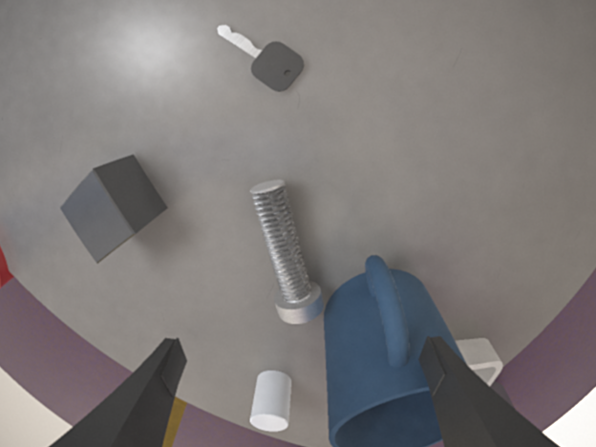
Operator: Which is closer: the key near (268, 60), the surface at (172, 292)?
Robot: key near (268, 60)
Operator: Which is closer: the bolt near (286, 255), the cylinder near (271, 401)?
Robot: bolt
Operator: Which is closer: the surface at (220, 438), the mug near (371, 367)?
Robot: mug near (371, 367)
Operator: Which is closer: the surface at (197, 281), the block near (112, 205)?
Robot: block near (112, 205)
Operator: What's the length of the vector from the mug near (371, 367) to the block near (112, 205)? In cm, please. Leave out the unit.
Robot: 16
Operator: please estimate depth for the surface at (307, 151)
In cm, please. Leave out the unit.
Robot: 16
